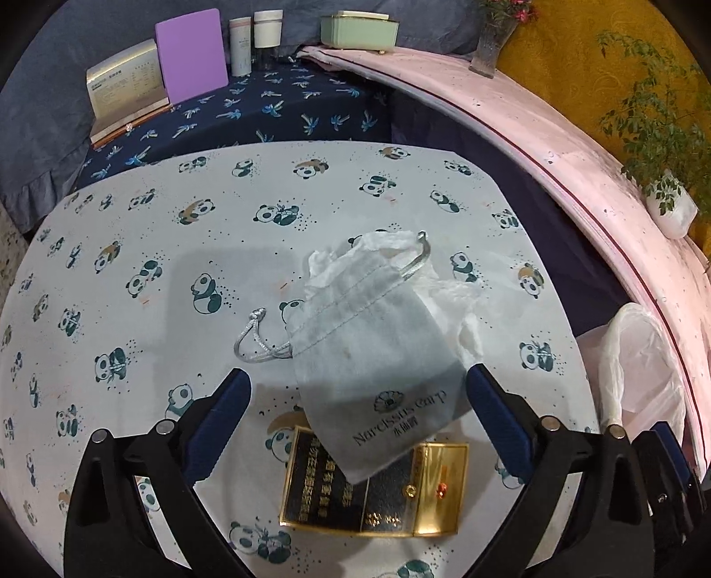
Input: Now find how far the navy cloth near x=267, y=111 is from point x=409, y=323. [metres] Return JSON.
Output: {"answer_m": 0.49}
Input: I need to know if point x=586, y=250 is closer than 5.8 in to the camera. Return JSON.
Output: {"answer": false}
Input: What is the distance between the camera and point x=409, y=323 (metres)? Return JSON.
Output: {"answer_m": 0.12}
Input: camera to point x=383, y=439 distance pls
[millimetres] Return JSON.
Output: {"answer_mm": 115}
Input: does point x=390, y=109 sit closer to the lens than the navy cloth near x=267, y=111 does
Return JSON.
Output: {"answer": false}
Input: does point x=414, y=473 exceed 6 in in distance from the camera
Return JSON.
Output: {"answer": false}
